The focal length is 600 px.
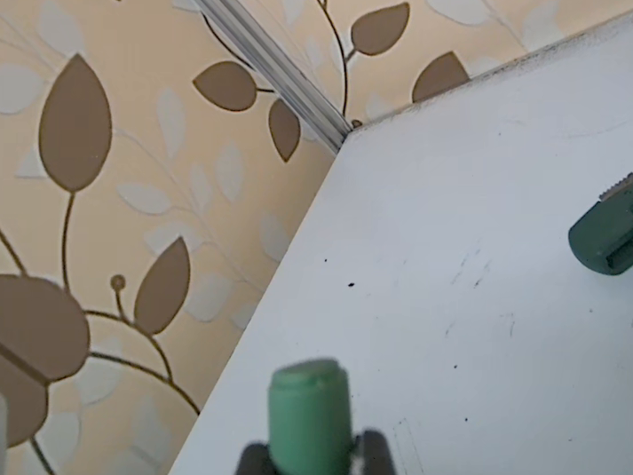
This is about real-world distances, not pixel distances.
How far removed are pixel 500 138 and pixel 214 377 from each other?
0.423 m

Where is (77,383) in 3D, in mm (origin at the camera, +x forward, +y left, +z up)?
(648, 247, -137)

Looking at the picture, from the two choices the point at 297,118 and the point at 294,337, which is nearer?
the point at 294,337

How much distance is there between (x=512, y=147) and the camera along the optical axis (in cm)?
53.6

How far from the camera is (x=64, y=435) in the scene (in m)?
0.636

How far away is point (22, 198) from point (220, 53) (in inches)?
12.46

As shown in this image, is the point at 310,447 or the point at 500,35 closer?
the point at 310,447

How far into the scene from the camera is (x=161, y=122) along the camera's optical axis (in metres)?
0.732

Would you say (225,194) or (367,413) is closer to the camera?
(367,413)

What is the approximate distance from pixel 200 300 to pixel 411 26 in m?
0.400

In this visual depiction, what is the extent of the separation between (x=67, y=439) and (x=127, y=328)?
11.5cm

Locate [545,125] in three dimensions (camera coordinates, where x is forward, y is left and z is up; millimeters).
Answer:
(520, -202, 94)

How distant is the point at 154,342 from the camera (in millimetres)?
701

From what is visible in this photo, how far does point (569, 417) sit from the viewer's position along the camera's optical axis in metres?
0.347

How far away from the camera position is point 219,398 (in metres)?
0.637

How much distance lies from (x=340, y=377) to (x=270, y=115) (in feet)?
2.518

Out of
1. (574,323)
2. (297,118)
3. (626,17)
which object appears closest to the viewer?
(574,323)

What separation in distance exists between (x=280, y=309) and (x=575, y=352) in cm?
34.9

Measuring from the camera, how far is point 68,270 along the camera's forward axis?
0.651 m

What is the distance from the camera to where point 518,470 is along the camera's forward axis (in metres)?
0.352

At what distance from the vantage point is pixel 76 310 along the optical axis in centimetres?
65.3

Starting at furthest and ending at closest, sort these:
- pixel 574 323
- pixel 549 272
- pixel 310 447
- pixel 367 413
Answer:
pixel 367 413
pixel 549 272
pixel 574 323
pixel 310 447

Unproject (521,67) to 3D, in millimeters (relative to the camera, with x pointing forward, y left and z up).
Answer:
(603, -213, 167)
